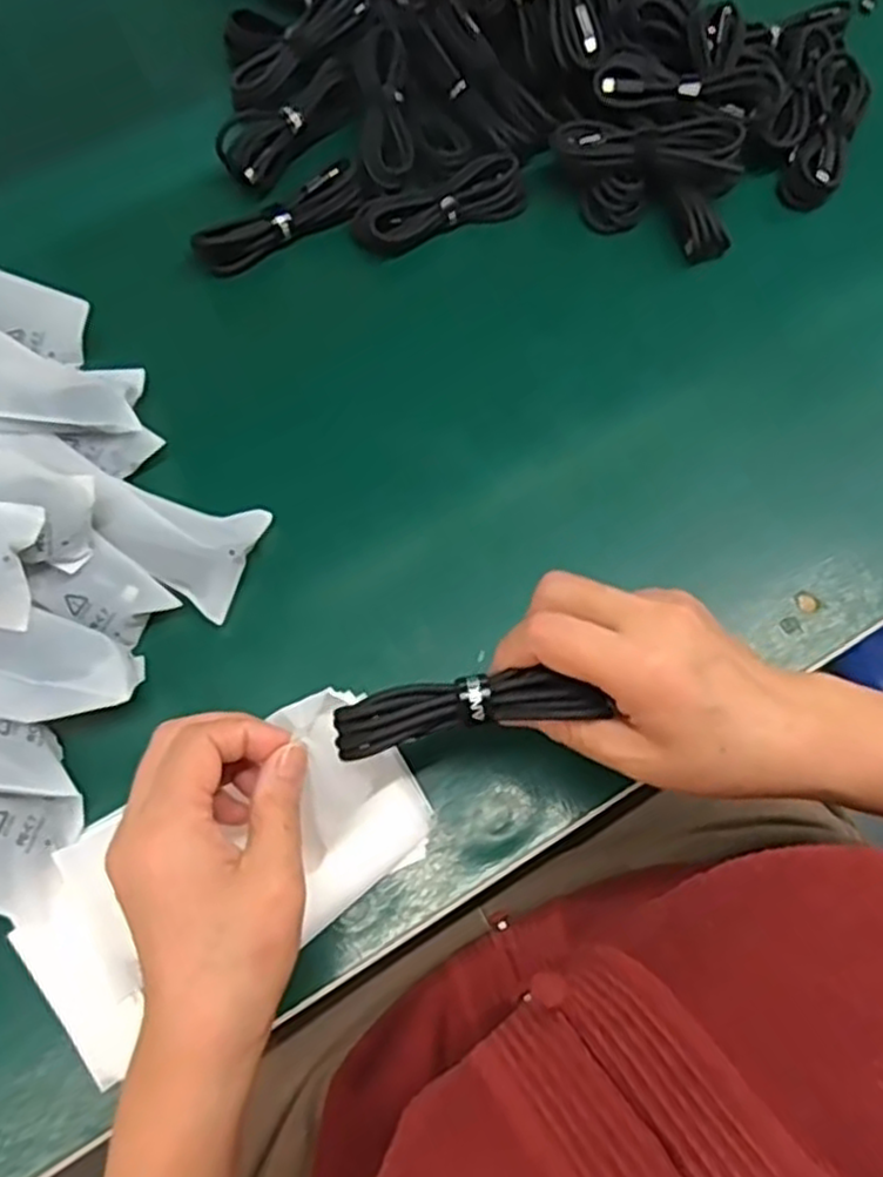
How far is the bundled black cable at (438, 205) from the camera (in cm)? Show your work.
Opposite edges: (352, 235), (522, 178)
Physical span ≈ 11.1 cm
Span in pixels = √((522 − 352)² + (235 − 178)²) = 179 px
Focal length ≈ 810 px
Distance from the camera = focal length × physical span / span in pixels = 810 × 11.1 / 179 = 50.2 cm
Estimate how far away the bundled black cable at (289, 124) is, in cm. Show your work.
Opposite edges: (229, 173), (347, 70)
Physical span ≈ 10.0 cm
Span in pixels = √((347 − 229)² + (173 − 70)²) = 157 px
Distance from the camera = focal length × physical span / span in pixels = 810 × 10.0 / 157 = 51.6 cm
